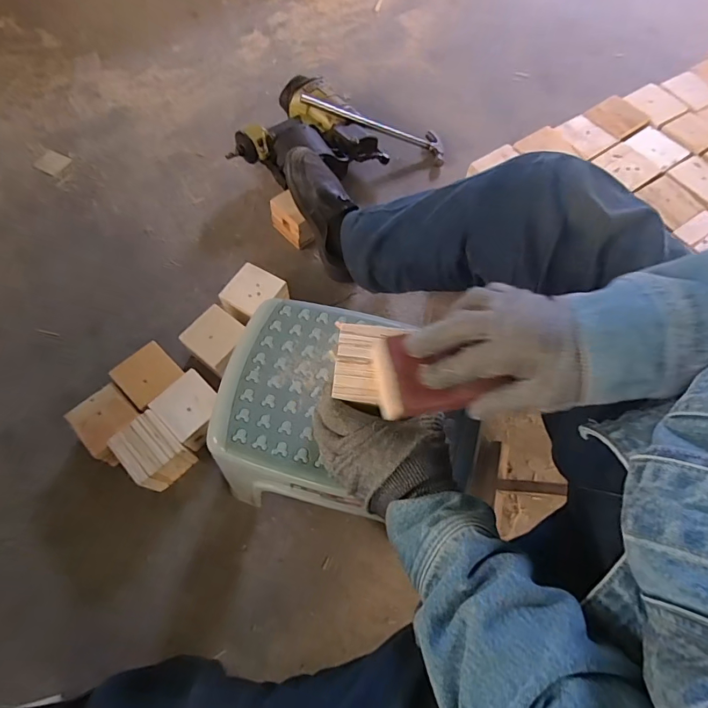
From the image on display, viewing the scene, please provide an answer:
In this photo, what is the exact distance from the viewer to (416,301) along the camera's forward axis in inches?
35.65

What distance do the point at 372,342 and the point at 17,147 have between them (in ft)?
3.905

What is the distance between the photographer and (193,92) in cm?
117.6

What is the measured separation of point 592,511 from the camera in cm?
34.9

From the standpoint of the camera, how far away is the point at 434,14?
4.537 feet

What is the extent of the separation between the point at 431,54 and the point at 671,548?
1472mm

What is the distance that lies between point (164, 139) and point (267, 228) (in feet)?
1.363

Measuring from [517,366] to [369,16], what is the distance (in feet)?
4.910

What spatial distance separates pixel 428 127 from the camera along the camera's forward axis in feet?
3.641

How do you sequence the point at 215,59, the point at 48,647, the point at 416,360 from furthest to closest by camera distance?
the point at 215,59 → the point at 48,647 → the point at 416,360

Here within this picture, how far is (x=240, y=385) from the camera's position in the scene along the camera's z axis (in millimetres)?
503

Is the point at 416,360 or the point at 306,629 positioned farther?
the point at 306,629

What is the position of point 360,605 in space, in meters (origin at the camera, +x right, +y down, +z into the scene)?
(0.010, 0.403, 0.688)

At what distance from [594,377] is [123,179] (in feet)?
3.702

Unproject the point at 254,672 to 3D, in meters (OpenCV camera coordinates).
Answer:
(-0.151, 0.482, 0.648)

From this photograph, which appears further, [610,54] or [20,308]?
[610,54]

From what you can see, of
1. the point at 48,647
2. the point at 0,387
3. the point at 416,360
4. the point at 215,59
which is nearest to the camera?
the point at 416,360

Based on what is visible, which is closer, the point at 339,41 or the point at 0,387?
the point at 0,387

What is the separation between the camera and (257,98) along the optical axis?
3.961 ft

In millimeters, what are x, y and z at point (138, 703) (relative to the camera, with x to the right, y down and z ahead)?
(-229, 372, 456)

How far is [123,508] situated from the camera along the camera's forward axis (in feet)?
2.426

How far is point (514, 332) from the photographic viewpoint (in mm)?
335

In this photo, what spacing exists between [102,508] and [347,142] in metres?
0.897
